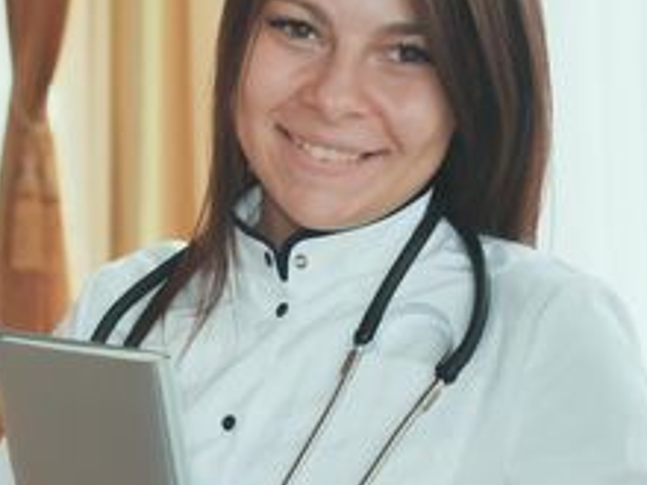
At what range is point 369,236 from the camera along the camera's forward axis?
1.68 meters

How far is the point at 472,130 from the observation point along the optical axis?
1.66 metres

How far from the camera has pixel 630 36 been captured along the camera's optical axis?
299 centimetres

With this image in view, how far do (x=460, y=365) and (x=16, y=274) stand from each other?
2.89 meters

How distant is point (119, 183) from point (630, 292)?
1452mm

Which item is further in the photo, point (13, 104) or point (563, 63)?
point (13, 104)

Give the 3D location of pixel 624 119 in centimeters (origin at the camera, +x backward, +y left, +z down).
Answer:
(-299, -37, -15)

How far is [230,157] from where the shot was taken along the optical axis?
1786 millimetres

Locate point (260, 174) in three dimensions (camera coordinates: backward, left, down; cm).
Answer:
(-170, 4, -5)

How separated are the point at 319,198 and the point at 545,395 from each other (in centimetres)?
24

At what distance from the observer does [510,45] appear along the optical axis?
5.32 feet

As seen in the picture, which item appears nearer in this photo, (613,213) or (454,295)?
(454,295)

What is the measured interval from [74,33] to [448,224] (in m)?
2.82

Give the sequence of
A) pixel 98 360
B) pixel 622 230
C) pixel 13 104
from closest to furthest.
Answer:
1. pixel 98 360
2. pixel 622 230
3. pixel 13 104

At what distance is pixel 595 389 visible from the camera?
4.92ft

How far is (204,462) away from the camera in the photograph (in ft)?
5.36

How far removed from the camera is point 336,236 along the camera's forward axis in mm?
1683

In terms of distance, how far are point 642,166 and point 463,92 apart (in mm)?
1395

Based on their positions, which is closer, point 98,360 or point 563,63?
point 98,360

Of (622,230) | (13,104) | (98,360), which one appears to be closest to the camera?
(98,360)

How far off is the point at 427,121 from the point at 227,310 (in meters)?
0.21

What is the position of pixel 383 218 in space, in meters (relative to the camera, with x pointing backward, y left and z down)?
(-1.69, -0.04, -0.02)

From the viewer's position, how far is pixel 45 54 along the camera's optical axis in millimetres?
4357
